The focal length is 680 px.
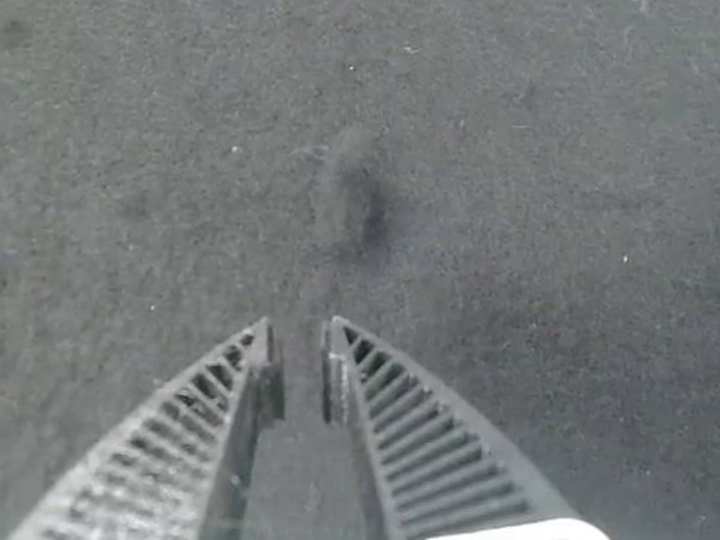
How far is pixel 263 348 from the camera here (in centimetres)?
12.6

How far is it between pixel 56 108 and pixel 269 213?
83 millimetres

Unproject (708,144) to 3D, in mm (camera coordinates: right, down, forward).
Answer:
(105, -38, 209)

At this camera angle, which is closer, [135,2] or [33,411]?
[33,411]

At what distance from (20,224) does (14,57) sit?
0.07 meters

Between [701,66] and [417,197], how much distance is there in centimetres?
10.0

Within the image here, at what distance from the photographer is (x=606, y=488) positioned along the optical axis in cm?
17.7

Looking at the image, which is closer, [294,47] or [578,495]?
[578,495]

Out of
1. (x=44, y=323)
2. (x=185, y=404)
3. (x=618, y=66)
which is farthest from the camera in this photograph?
(x=618, y=66)

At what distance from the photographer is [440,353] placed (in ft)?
0.63

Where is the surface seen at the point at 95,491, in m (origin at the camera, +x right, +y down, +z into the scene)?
(-0.035, 0.029, 0.090)

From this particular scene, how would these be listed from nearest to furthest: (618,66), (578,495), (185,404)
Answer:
(185,404)
(578,495)
(618,66)

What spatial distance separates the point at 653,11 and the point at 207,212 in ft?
0.52

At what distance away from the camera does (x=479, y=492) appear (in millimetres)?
92

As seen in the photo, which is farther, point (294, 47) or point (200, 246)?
point (294, 47)

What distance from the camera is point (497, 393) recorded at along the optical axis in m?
0.19

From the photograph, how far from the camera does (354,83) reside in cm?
22.2

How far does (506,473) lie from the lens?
0.311 ft

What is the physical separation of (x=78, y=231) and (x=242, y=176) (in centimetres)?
5.3

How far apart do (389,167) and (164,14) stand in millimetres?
100

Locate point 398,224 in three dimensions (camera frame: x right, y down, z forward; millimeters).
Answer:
(11, -14, 205)

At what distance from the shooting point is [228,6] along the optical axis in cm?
23.6

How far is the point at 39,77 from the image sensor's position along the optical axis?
228 mm
